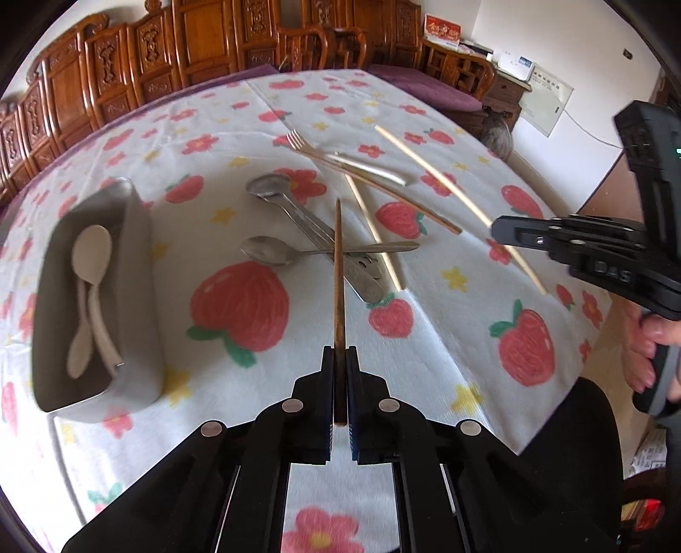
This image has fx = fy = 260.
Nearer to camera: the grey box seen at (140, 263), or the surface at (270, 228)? The grey box seen at (140, 263)
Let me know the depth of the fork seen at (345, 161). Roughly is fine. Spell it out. Twenty-eight centimetres
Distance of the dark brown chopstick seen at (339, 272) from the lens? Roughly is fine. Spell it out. Sixteen centimetres
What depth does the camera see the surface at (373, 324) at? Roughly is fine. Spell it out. Nineteen centimetres
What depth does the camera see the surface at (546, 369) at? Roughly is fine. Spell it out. Eighteen centimetres
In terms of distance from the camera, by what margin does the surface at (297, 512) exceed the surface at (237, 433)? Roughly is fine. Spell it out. Five centimetres
